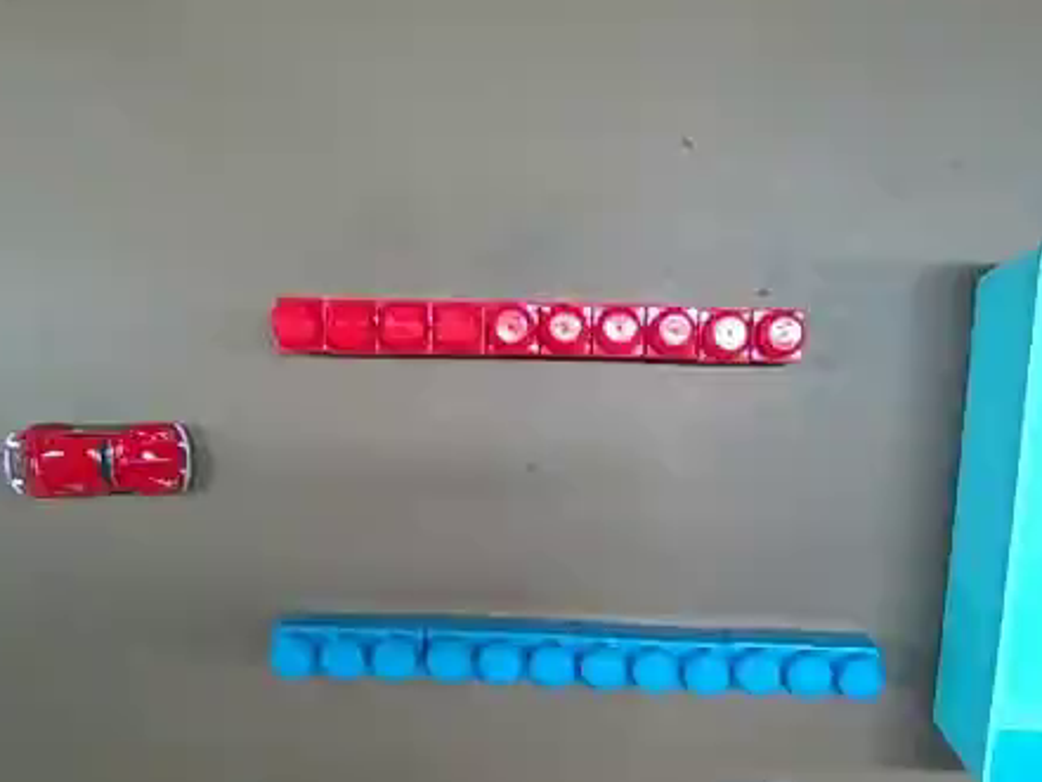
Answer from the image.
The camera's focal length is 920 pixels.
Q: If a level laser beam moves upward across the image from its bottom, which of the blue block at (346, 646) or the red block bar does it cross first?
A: The blue block.
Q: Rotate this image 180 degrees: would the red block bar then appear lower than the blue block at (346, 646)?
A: Yes.
